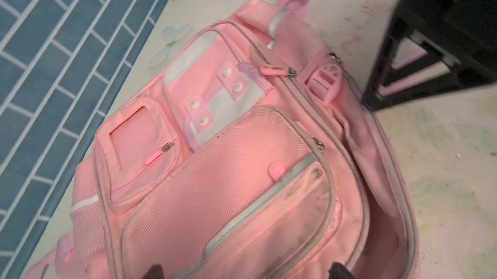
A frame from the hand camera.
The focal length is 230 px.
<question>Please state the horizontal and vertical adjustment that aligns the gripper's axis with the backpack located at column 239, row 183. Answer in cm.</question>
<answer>Left: 0.7 cm, down: 3.9 cm.</answer>
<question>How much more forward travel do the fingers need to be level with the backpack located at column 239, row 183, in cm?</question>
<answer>Roughly 10.3 cm.</answer>
